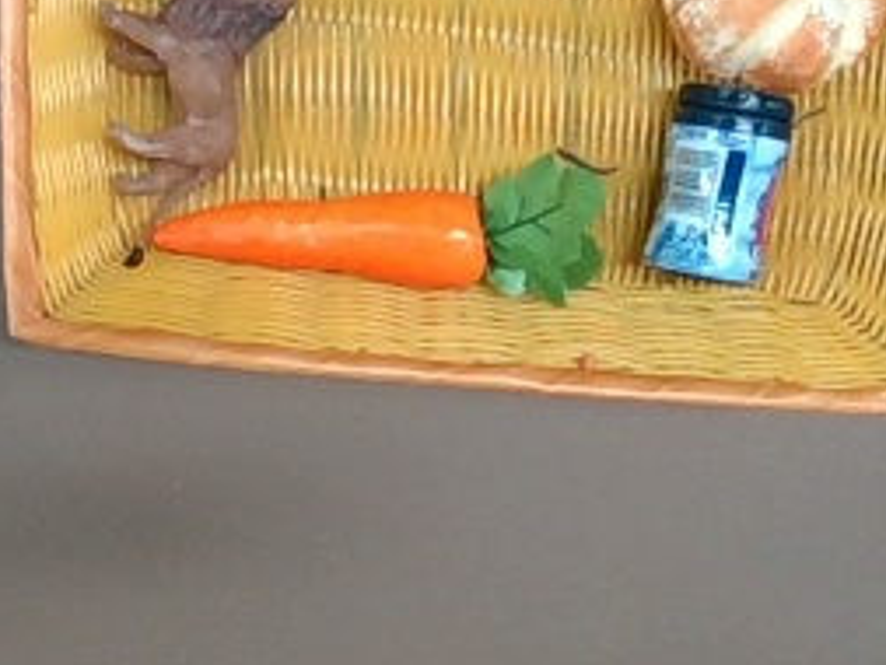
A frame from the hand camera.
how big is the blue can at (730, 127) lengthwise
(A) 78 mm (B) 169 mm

A

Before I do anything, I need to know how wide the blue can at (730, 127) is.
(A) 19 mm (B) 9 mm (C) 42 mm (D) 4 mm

C

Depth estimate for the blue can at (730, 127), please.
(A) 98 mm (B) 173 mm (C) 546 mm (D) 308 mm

C

